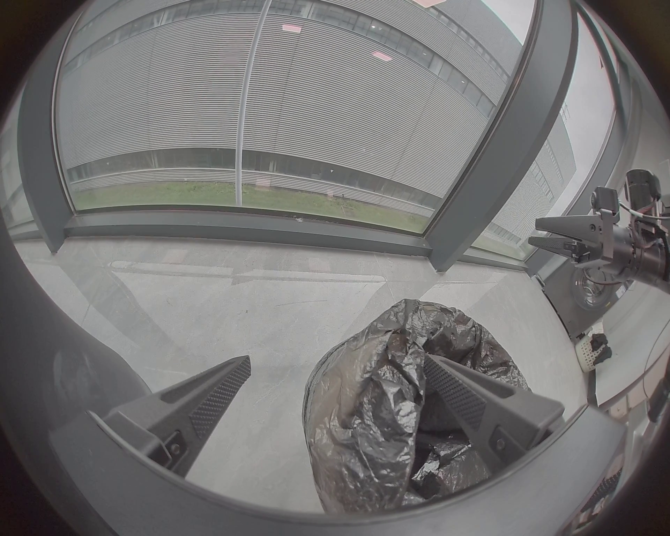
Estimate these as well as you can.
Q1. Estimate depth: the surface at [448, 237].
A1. 56.7 cm

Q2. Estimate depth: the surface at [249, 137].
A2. 34.0 cm

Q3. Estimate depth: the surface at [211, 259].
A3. 39.2 cm

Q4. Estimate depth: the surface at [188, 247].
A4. 38.9 cm

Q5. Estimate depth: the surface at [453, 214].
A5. 54.0 cm

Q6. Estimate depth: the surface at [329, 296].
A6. 42.7 cm

